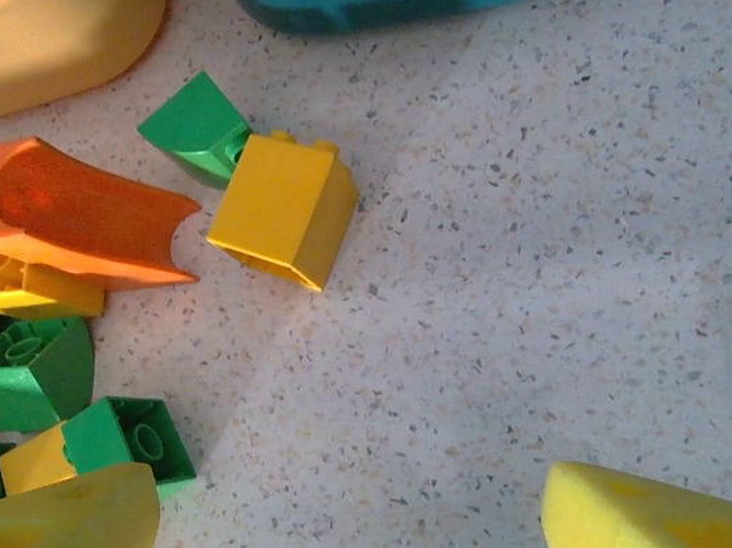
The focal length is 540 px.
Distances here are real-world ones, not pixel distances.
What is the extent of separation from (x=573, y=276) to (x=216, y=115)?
5.04 inches

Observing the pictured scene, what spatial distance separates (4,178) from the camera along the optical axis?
0.509 feet

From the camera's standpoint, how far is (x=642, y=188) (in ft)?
0.576

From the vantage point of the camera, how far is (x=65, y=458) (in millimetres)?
177

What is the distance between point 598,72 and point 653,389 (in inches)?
4.20

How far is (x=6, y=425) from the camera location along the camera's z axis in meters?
0.187

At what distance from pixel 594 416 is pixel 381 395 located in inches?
2.53

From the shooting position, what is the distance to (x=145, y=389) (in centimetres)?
19.5

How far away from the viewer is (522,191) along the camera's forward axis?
0.184 metres

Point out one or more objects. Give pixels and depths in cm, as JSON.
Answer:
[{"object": "yellow lego", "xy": [283, 210], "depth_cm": 16.5}, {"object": "green lego", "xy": [134, 439], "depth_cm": 16.3}]

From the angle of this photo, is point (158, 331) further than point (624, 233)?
Yes

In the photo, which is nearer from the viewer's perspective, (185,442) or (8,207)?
(8,207)

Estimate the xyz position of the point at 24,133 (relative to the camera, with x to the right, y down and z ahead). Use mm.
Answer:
(-158, -65, 242)

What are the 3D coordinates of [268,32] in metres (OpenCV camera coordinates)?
(-0.040, -0.100, 0.224)

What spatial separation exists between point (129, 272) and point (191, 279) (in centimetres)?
2.2

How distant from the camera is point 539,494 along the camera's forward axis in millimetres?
159

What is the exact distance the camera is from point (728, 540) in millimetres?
70
